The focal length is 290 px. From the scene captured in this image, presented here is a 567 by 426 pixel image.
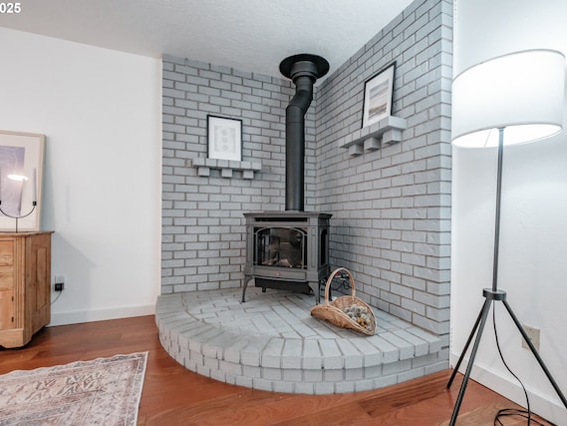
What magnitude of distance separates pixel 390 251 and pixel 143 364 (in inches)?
69.1

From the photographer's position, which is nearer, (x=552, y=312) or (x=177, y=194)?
(x=552, y=312)

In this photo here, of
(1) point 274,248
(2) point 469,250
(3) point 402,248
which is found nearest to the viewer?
(2) point 469,250

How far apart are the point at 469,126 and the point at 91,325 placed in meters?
3.00

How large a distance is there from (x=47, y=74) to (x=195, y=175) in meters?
1.42

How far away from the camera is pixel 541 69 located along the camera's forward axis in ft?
3.40

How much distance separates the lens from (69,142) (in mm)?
2563

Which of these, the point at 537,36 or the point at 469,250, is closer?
the point at 537,36

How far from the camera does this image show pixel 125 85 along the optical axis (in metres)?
2.71

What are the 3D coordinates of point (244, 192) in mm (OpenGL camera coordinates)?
(-385, 210, -2954)

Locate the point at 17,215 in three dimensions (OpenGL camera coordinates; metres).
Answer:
(-2.04, -0.02, -2.33)

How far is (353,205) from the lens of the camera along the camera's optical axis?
2530 millimetres

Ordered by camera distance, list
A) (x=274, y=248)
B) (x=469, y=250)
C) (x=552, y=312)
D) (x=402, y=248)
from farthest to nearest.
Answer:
(x=274, y=248) → (x=402, y=248) → (x=469, y=250) → (x=552, y=312)

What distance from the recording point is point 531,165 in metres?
1.36

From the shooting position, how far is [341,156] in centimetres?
272

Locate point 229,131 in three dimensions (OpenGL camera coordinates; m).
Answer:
(-0.52, 0.80, -2.88)

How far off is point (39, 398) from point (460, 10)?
10.2ft

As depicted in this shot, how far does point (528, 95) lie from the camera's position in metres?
1.04

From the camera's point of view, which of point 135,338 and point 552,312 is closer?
point 552,312

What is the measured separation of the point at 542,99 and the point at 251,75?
251 cm

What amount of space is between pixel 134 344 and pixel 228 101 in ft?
7.34

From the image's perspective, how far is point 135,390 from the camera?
60.5 inches

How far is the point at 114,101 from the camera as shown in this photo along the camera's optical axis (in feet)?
8.79
